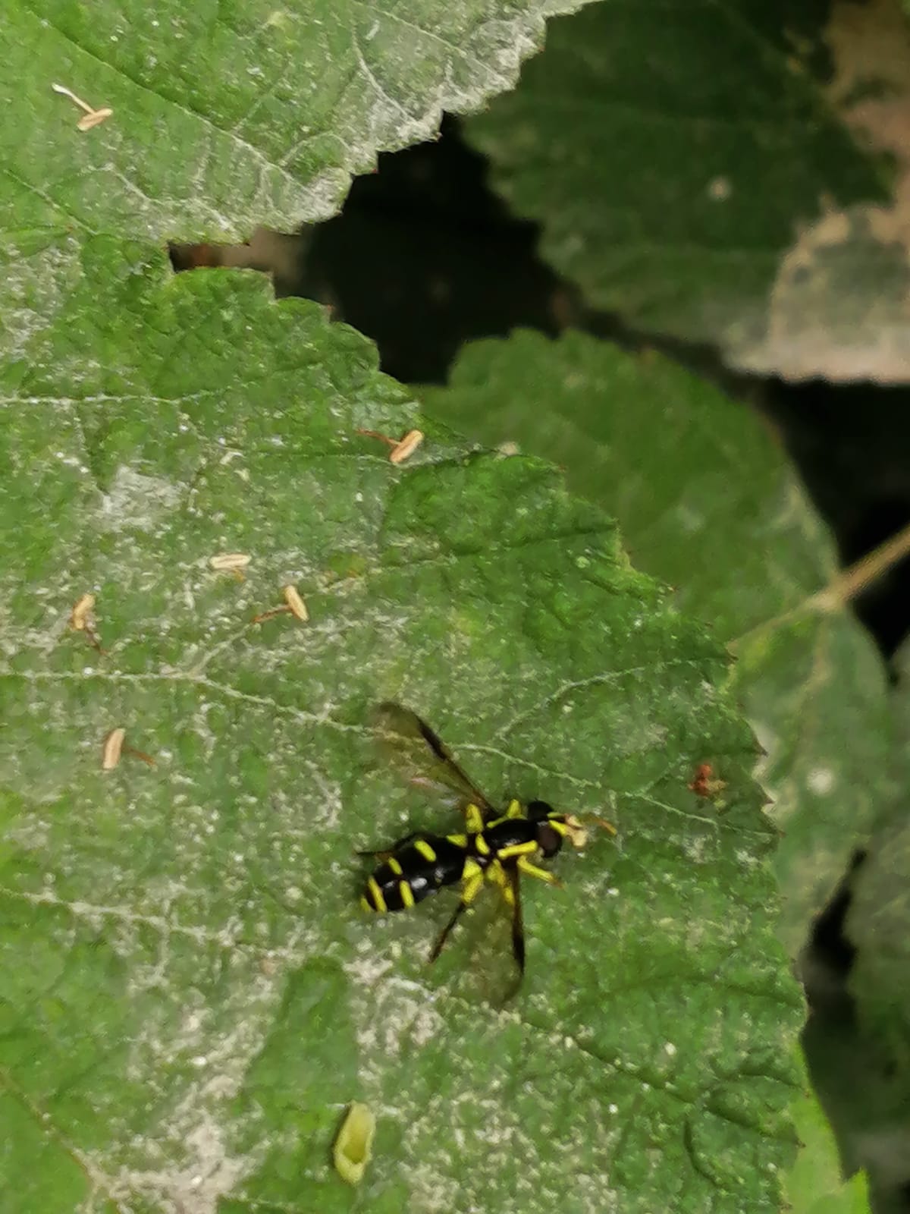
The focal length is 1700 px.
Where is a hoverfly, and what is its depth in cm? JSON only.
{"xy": [470, 847], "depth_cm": 8.7}
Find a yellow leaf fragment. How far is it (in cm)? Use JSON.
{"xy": [355, 1143], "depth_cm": 8.4}
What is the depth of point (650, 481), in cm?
12.2
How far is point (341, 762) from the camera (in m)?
0.086
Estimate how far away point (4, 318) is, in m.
0.085
